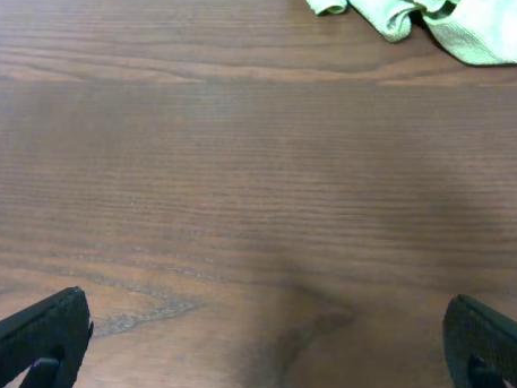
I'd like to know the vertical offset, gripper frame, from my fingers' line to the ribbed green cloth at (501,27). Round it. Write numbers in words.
up seven centimetres
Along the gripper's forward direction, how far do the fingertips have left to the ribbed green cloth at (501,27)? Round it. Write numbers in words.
twenty-two centimetres
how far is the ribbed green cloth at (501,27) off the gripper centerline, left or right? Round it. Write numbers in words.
right seventeen centimetres
